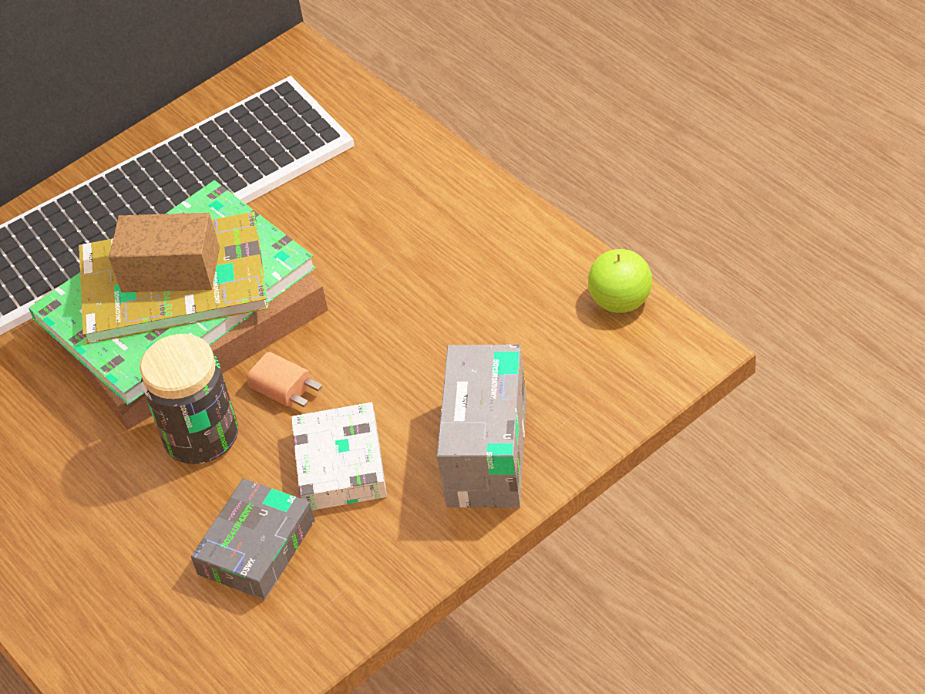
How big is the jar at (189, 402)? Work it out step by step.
Actual span ~ 12.3 cm
Edges: (167, 336), (209, 460)
Span in the image = sqrt((209 - 167)**2 + (460 - 336)**2) = 131 px
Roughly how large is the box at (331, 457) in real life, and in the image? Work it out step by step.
Actual span ~ 7.6 cm
Edges: (296, 463), (379, 450)
Span in the image = sqrt((379 - 296)**2 + (463 - 450)**2) = 84 px
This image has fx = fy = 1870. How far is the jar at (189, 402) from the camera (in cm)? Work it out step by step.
Distance from the camera = focal length * actual span / span in the image = 1870 * 12.3 / 131 = 175.6 cm
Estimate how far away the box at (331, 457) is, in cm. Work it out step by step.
Distance from the camera = focal length * actual span / span in the image = 1870 * 7.6 / 84 = 169.2 cm
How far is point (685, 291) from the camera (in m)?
2.609
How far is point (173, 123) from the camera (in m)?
2.031
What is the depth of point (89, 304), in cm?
177.5
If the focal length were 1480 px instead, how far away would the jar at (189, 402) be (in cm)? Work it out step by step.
Distance from the camera = focal length * actual span / span in the image = 1480 * 12.3 / 131 = 139.0 cm
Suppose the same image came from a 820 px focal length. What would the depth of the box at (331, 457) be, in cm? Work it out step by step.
Distance from the camera = focal length * actual span / span in the image = 820 * 7.6 / 84 = 74.2 cm
